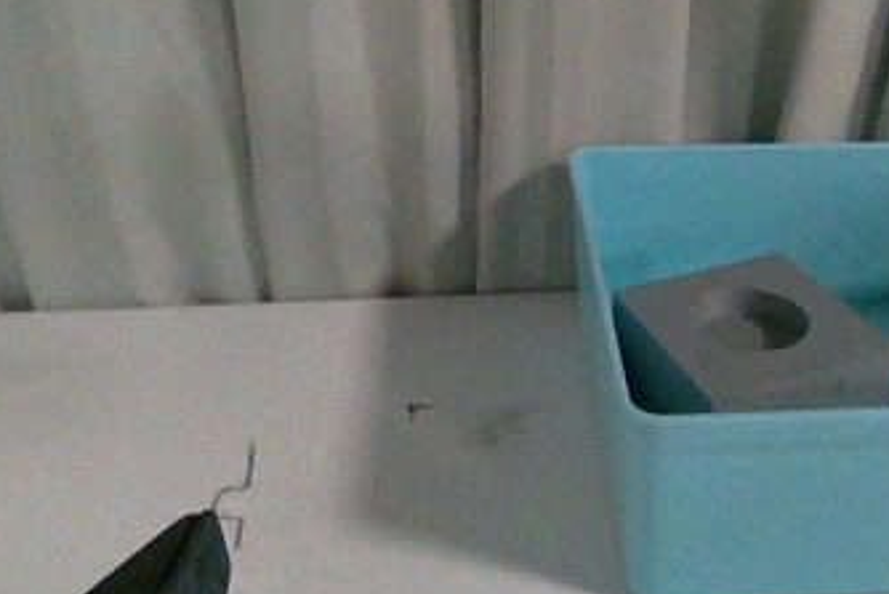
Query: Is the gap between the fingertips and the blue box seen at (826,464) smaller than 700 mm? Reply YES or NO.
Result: YES.
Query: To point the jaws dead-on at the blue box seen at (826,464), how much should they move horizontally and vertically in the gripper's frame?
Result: Right by 96 mm / down by 176 mm.
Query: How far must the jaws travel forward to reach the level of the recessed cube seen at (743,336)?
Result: About 322 mm.
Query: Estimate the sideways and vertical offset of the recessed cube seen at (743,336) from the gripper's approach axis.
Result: Right by 82 mm / down by 180 mm.
